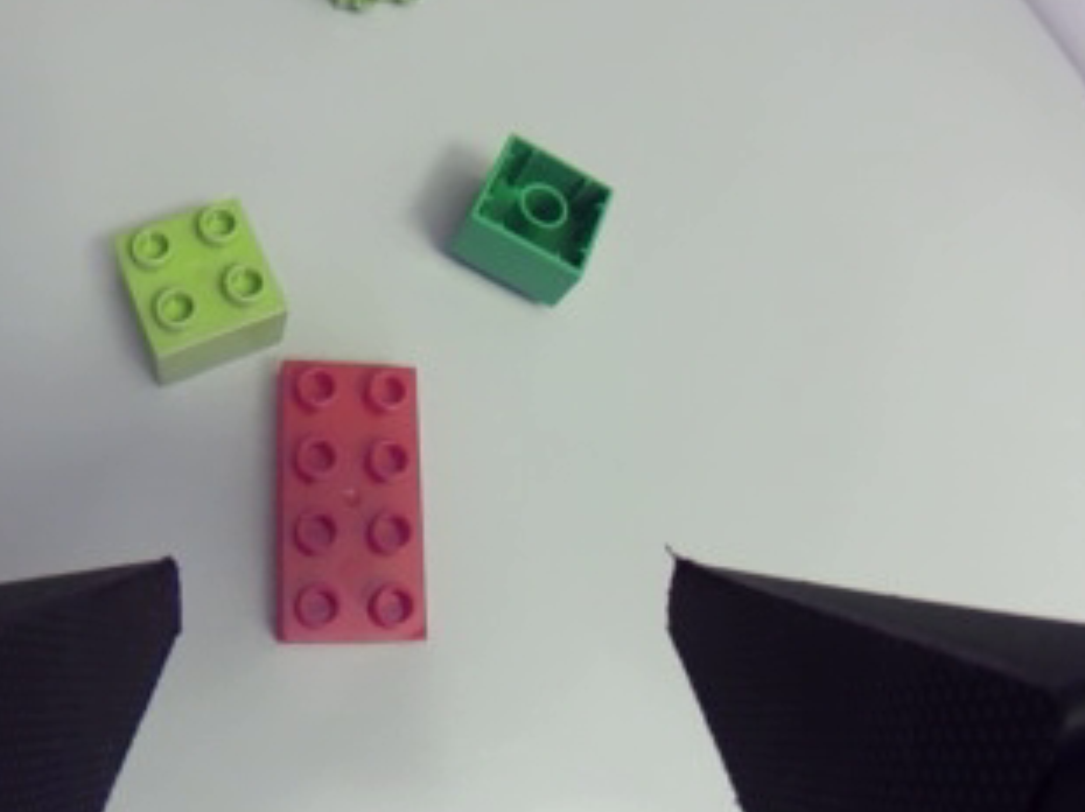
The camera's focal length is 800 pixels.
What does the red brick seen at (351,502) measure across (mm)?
About 32 millimetres
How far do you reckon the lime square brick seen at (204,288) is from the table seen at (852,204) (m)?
About 0.235 metres
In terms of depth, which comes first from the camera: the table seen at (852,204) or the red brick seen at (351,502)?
The red brick
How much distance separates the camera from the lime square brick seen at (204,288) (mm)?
About 168 millimetres
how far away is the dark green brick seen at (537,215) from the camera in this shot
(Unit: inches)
About 8.1 inches
